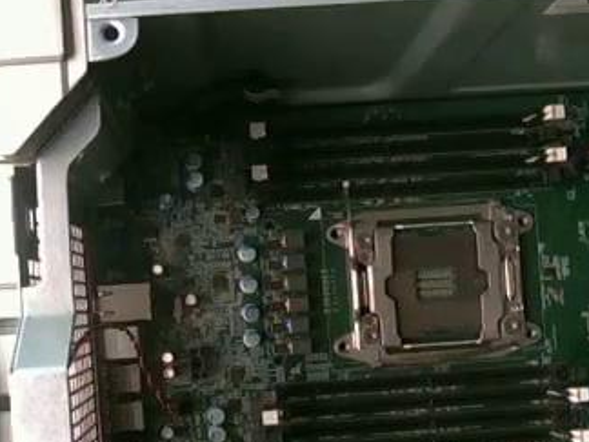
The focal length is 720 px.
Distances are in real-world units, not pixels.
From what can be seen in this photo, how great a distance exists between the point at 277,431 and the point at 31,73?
0.660 ft

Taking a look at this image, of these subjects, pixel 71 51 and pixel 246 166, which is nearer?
pixel 71 51

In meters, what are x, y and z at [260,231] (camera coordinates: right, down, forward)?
(-0.017, 0.006, 0.356)

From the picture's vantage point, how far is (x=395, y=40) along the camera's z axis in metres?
0.294

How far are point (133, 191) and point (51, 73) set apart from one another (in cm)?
15.0

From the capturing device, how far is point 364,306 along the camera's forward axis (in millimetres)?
353

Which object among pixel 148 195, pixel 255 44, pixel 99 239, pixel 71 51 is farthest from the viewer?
pixel 148 195

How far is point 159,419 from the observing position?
34.0cm

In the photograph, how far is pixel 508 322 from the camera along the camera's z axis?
14.04 inches

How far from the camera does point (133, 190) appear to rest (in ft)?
1.164

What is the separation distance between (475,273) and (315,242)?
80mm

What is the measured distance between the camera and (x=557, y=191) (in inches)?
14.61

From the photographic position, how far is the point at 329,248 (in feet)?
1.176

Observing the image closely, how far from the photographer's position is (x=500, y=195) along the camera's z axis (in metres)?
0.368

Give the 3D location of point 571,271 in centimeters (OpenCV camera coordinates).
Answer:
(13.8, 2.6, 36.7)

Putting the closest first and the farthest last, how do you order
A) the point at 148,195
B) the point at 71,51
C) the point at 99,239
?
the point at 71,51, the point at 99,239, the point at 148,195

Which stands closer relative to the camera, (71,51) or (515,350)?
(71,51)

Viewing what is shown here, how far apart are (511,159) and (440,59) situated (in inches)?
3.04

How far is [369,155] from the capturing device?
36.4 cm

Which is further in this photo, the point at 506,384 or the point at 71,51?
the point at 506,384

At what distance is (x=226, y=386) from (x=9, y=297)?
12.2 centimetres

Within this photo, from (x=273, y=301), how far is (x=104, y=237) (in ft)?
0.288

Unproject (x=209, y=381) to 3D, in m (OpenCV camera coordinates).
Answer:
(-0.042, 0.079, 0.346)
